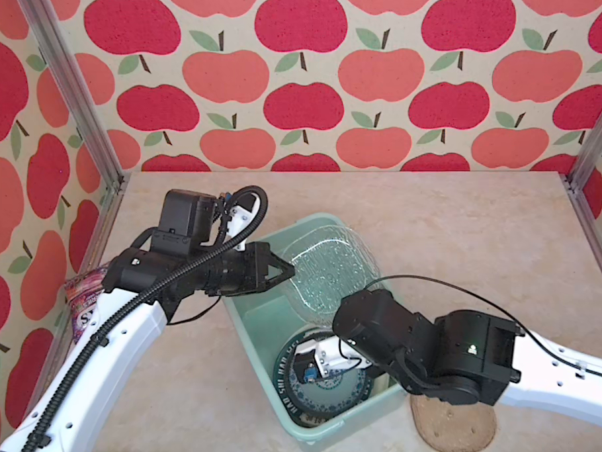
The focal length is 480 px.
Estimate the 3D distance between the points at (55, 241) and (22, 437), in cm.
69.9
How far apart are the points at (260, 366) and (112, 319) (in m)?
0.286
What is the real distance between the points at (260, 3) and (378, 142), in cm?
42.8
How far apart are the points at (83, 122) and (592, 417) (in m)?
1.111
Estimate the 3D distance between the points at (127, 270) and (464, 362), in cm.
35.8
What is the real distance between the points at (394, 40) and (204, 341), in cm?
72.0
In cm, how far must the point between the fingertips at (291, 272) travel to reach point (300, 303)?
5.2
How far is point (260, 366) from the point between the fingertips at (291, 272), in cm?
14.6
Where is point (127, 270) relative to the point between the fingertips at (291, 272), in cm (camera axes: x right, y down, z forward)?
-16.4, -2.4, -21.8
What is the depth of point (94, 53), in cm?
101.3
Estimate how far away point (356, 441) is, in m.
0.833
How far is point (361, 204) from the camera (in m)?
1.190
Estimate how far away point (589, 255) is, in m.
1.089
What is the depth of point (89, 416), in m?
0.433
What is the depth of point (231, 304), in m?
0.783
